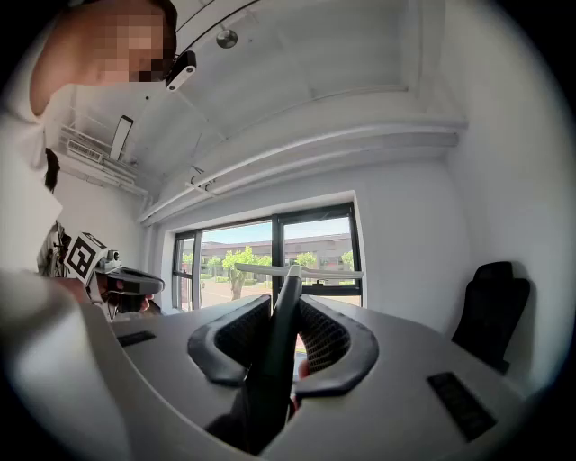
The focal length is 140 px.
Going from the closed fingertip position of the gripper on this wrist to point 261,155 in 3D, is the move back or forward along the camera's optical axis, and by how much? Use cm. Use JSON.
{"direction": "forward", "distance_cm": 89.2}

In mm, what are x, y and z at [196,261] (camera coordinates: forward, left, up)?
(2281, 1680, -642)

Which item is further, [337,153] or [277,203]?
[277,203]

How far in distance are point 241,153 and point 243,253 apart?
1375mm

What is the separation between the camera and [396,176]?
3.253 ft

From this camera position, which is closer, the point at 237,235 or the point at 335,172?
the point at 335,172

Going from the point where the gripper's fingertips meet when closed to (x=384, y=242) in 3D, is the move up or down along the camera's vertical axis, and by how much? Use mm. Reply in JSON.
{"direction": "down", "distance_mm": 65}

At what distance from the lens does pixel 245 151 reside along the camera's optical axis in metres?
1.049

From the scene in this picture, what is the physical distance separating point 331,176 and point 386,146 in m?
0.559

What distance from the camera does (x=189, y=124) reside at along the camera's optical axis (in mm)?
1446

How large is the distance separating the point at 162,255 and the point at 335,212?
137.60 inches

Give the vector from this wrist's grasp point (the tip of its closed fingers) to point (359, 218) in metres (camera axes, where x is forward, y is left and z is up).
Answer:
(0.962, -0.640, 0.134)

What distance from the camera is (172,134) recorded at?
1.507 meters

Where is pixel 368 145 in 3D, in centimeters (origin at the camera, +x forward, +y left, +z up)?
(84.8, -63.7, 63.0)

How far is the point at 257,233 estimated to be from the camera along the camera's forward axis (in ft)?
6.269

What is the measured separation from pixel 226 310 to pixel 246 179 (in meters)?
1.384

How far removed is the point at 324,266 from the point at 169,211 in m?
2.597

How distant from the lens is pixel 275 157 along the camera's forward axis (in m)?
1.134

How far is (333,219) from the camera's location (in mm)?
1501

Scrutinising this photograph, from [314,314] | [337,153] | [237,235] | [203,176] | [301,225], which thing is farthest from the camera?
[237,235]

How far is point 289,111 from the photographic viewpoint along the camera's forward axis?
139.7 centimetres

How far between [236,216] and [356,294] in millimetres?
1681

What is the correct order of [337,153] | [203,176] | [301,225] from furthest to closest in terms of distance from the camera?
1. [301,225]
2. [203,176]
3. [337,153]

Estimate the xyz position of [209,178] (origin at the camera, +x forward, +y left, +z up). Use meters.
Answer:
(1.241, 0.775, 0.503)

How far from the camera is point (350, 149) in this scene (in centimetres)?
90.3

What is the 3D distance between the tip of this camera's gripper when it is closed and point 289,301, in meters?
0.017
